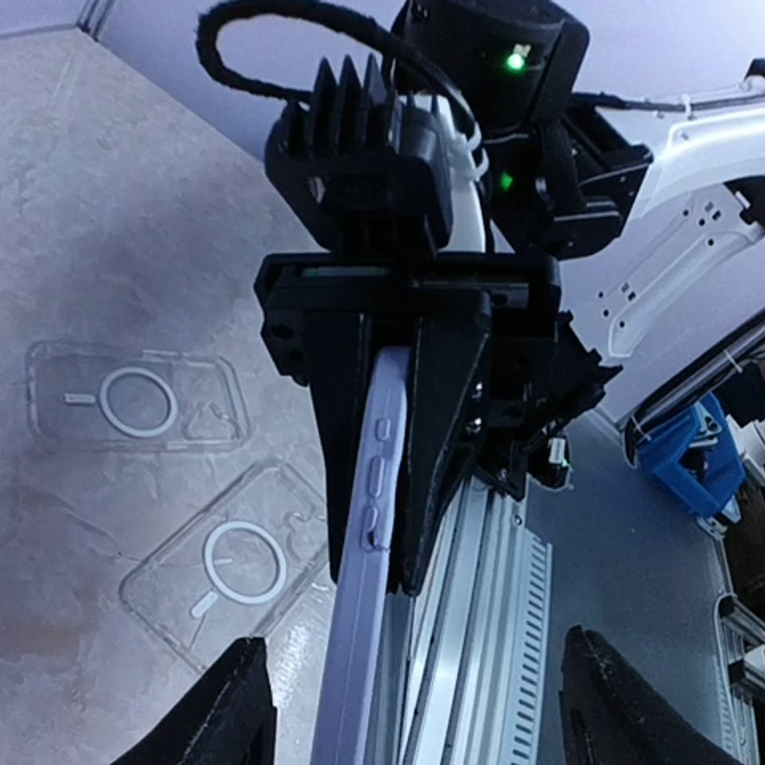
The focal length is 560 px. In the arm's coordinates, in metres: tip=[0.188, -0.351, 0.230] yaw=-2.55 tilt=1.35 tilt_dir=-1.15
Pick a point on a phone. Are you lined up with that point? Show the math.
Phone: at (365, 534)
Spot straight below the gripper: (338, 695)
Offset right in the picture ≈ -0.002 m
Offset up in the picture ≈ 0.037 m
Picture right, in the arm's axes = (cos(yaw), sin(yaw)) = (cos(-2.55), sin(-2.55)) = (-0.830, -0.558)
Picture up, in the arm's axes = (-sin(yaw), cos(yaw)) = (0.558, -0.830)
Move = offset right · picture right + offset up · picture up = -0.002 · (-0.830, -0.558) + 0.037 · (0.558, -0.830) = (0.022, -0.030) m
Goal = tip + move = (0.188, -0.351) + (0.022, -0.030) = (0.210, -0.381) m
Length of the move = √(0.022² + (-0.030)²) = 0.037 m
Lined up (within 0.02 m)? 0.037 ≥ 0.02, so no
